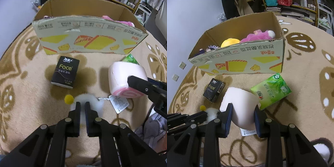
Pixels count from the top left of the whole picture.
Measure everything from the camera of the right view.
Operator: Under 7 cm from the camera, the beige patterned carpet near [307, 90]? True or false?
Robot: false
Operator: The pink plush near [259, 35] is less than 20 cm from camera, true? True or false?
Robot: true
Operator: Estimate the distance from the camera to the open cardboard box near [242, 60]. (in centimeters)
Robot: approximately 16.4 cm
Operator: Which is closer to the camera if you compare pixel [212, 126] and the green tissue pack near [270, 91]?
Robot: pixel [212, 126]
